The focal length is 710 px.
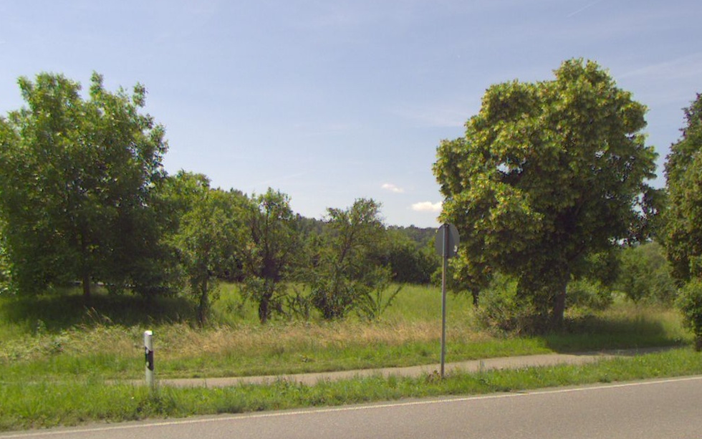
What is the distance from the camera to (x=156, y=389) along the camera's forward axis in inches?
353

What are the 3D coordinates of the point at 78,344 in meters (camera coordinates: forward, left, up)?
(15.38, 6.15, -2.69)

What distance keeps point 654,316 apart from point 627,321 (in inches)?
114

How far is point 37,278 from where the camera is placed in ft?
84.3

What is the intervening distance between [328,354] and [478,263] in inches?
392

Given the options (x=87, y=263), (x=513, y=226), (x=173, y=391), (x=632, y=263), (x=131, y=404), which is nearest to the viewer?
(x=131, y=404)

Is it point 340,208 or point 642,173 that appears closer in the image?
point 642,173

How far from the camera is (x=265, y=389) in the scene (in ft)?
32.2

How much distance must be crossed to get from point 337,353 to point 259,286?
1006 centimetres

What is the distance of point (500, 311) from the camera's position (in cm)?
2655

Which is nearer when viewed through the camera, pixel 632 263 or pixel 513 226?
pixel 513 226

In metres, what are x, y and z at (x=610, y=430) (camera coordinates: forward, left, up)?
(7.73, -2.84, -2.23)

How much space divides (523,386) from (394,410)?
11.4 ft

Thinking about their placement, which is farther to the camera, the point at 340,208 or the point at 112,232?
the point at 340,208

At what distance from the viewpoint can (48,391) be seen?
27.7 ft

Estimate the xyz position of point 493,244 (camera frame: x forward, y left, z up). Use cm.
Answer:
(2170, -429, -76)

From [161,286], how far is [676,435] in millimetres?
23142

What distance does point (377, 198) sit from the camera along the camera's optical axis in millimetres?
28986

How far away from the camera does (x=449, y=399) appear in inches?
382

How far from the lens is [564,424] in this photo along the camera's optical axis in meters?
7.98

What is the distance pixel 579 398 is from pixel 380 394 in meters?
2.76

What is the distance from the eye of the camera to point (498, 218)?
69.3ft

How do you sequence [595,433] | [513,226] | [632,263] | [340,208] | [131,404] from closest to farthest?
[595,433] < [131,404] < [513,226] < [340,208] < [632,263]
